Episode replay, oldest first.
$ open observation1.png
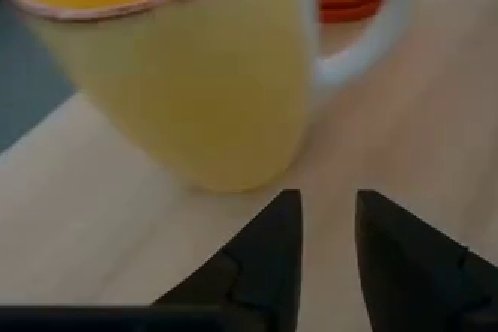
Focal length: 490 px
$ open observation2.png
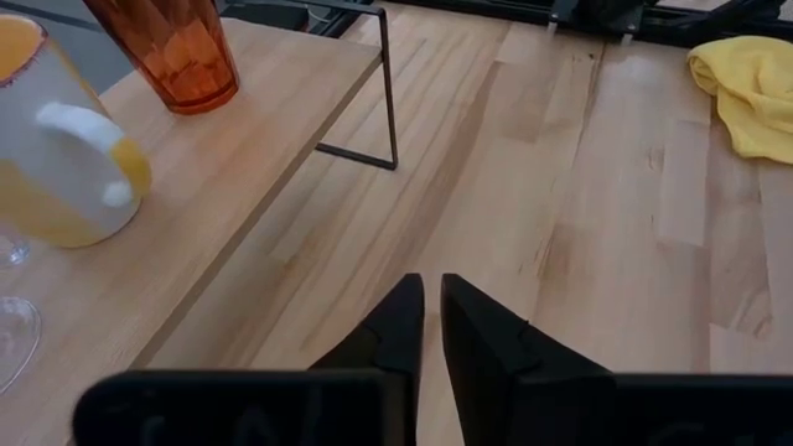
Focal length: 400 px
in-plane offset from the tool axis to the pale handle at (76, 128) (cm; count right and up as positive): [-15, +4]
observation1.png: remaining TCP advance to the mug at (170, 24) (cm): 2
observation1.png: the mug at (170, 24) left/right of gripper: left
